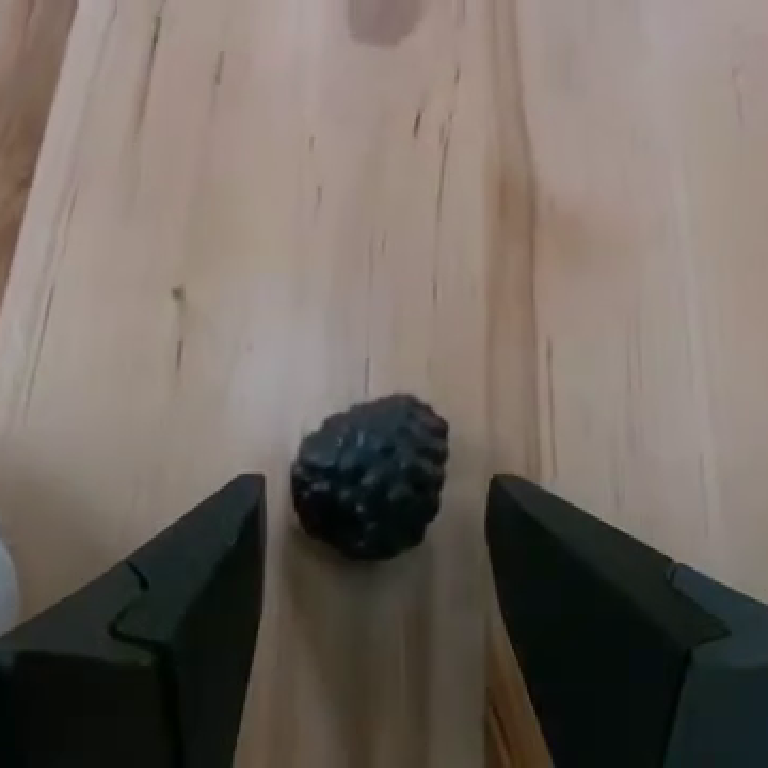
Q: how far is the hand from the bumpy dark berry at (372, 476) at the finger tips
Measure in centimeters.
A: 0.9 centimeters.
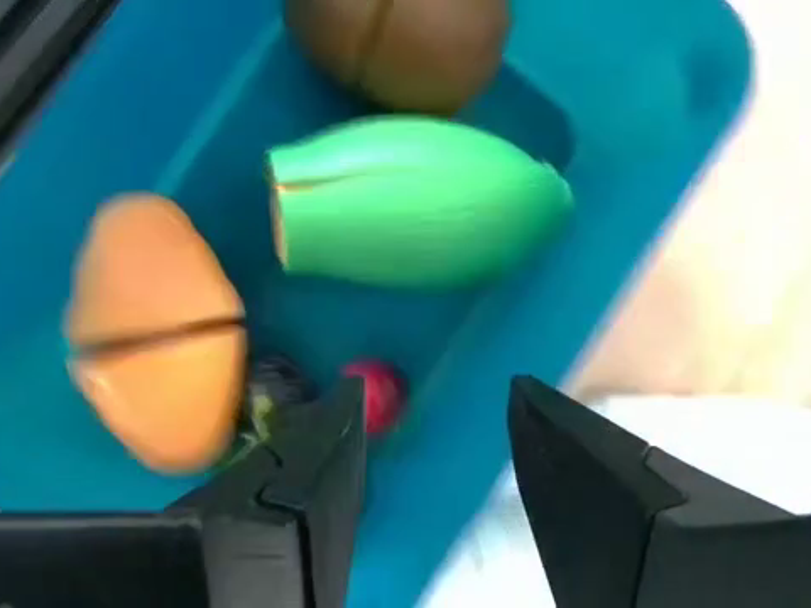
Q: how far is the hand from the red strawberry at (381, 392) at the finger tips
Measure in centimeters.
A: 6.5 centimeters.
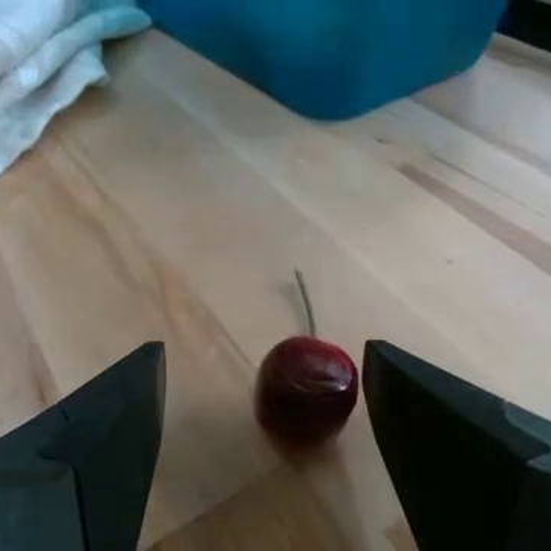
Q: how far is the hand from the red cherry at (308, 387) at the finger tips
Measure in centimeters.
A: 1.3 centimeters.
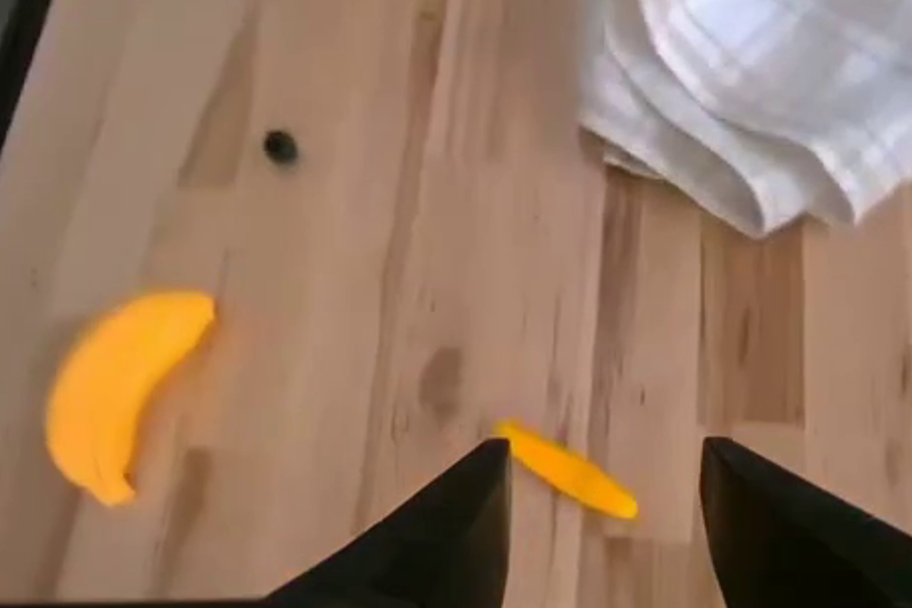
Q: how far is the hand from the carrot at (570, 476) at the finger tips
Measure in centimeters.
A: 15.4 centimeters.
